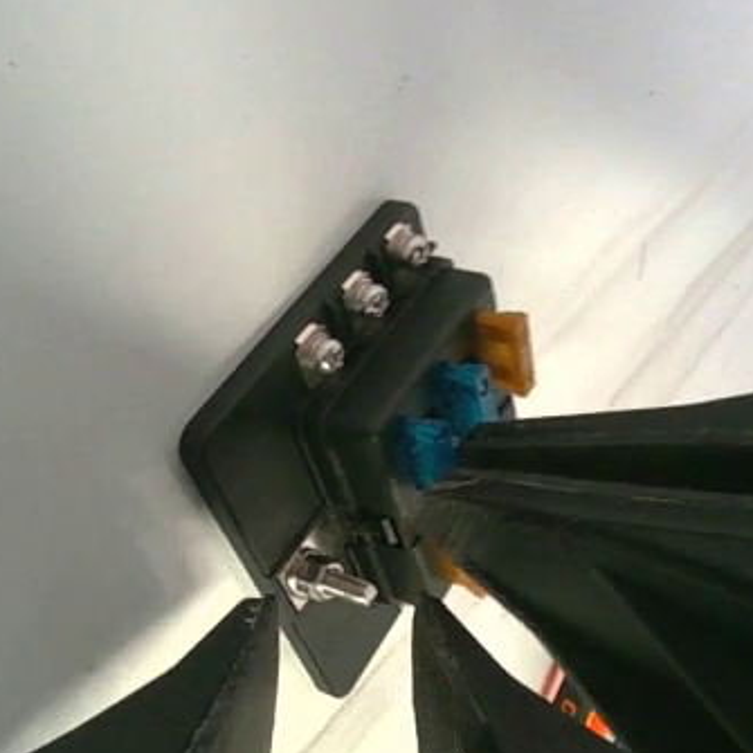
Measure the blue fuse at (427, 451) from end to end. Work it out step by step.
Physical size ≈ 1.2 cm
Endpoints: (427, 419), (427, 488)
Size in pixels = 488 − 419 = 69 px
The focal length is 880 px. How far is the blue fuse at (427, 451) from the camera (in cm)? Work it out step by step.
Depth = focal length × physical size ÷ size in pixels = 880 × 1.2 ÷ 69 = 15.3 cm
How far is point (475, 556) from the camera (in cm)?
14.1
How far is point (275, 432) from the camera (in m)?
0.149
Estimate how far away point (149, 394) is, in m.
0.134
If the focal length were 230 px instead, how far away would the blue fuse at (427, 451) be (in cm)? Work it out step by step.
Depth = focal length × physical size ÷ size in pixels = 230 × 1.2 ÷ 69 = 4.0 cm
